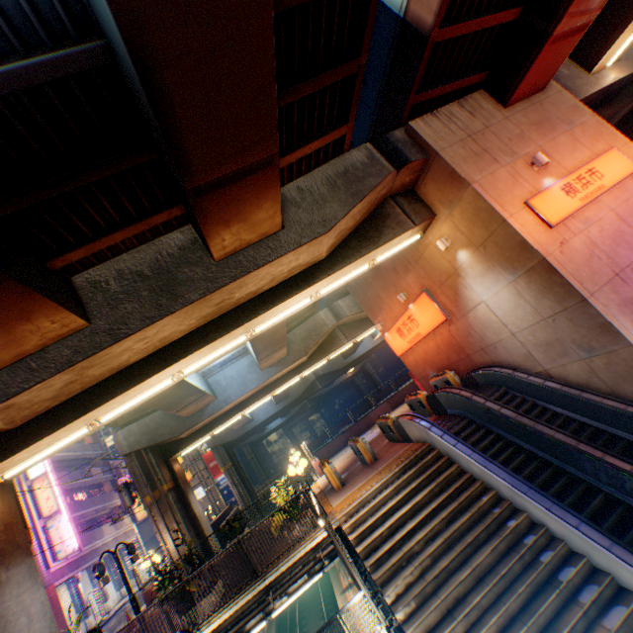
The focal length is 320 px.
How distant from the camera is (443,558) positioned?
7852mm

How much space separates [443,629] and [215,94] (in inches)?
436

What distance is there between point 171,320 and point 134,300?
1.02 m

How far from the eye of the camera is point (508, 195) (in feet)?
31.5

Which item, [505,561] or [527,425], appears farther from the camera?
[527,425]

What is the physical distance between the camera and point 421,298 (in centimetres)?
1446

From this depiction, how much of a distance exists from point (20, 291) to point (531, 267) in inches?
485

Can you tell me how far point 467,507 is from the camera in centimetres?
872

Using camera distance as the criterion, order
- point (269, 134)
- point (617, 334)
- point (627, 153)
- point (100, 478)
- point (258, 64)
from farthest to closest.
1. point (100, 478)
2. point (627, 153)
3. point (617, 334)
4. point (269, 134)
5. point (258, 64)

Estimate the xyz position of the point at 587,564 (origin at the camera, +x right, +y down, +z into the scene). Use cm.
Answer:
(572, 524, 670)

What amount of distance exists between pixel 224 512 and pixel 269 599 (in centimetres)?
2887

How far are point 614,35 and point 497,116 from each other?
19.6ft

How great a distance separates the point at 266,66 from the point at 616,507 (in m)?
12.0

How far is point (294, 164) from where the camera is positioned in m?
9.61

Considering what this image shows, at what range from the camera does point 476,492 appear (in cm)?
898

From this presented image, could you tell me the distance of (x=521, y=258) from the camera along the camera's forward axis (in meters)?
9.43

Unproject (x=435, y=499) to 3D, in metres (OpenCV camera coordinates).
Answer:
(3.49, 5.37, 9.27)

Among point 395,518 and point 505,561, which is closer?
point 505,561

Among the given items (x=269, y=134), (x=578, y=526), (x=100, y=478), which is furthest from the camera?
(x=100, y=478)

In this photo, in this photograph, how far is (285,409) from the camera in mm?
43062

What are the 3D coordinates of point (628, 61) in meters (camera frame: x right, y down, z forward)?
(13.18, -10.76, 13.37)

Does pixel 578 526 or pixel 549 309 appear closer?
pixel 578 526

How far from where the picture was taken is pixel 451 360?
15359 millimetres
